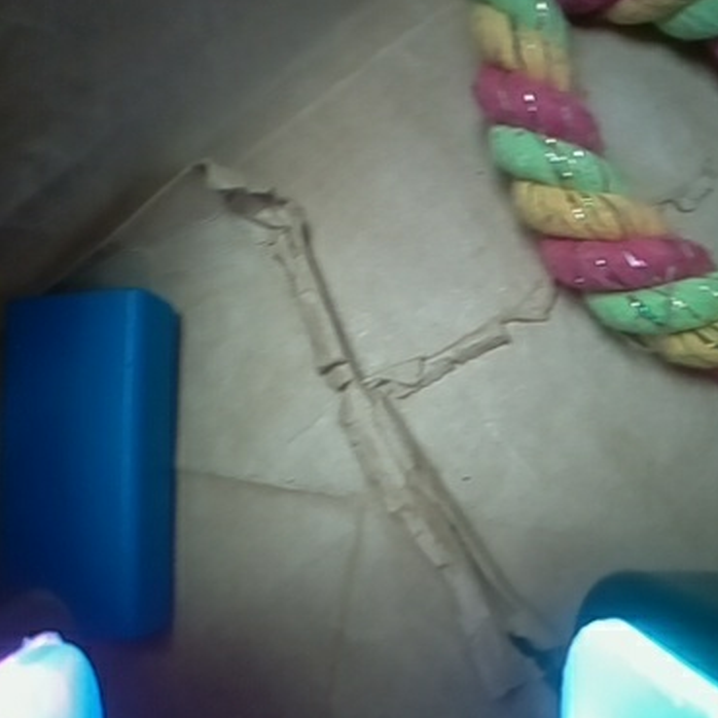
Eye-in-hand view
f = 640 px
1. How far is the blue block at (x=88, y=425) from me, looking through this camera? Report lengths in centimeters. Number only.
11.7
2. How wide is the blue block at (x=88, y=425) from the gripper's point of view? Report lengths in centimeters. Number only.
3.3
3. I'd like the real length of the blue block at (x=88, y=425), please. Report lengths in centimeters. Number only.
6.2
